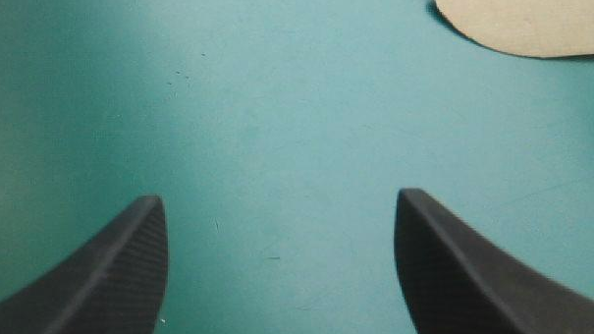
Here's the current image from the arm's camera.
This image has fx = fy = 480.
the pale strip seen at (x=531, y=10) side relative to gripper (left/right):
right
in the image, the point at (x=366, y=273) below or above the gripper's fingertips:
below
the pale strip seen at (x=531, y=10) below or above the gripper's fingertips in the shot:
above
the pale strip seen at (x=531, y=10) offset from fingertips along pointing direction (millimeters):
328
